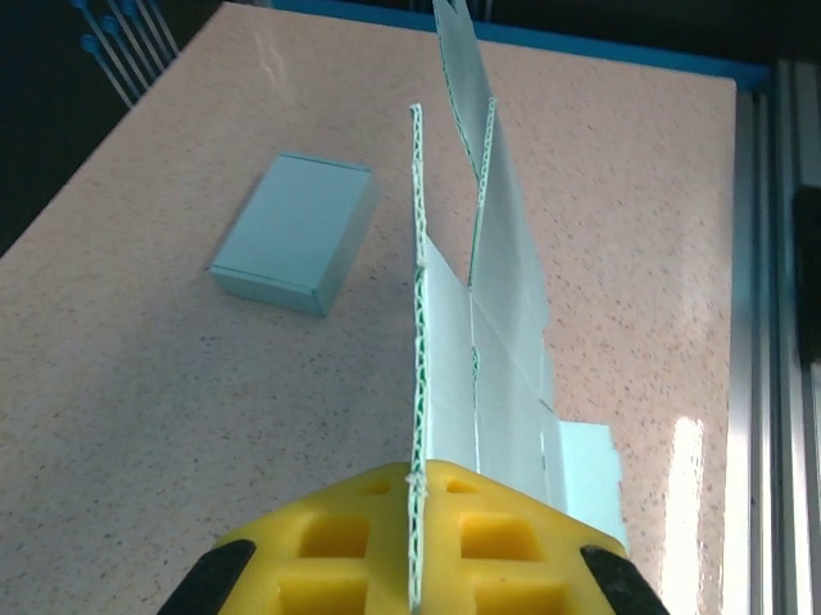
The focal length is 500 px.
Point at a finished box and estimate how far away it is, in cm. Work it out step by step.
Pixel: (296, 231)
Opposite edges: (245, 206), (355, 255)
Size in the image = sqrt((355 - 245)**2 + (255 - 206)**2) = 120 px
True size ~ 11.4 cm
Distance from the camera = focal length * true size / size in the image = 500 * 11.4 / 120 = 47.5 cm
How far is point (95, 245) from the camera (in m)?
0.514
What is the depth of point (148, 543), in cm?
37.1
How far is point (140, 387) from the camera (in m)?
0.434
